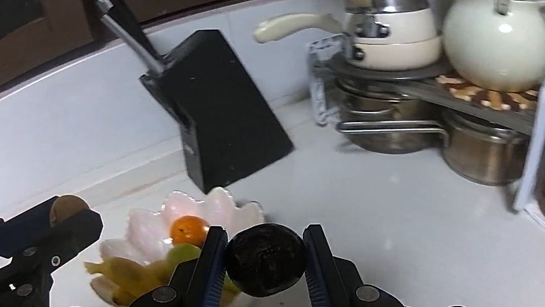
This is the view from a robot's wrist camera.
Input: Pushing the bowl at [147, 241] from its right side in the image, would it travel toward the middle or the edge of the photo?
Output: The edge
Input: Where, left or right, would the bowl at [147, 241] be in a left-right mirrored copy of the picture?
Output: Right
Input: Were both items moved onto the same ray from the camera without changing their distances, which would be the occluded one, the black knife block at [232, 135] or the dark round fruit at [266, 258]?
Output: The black knife block
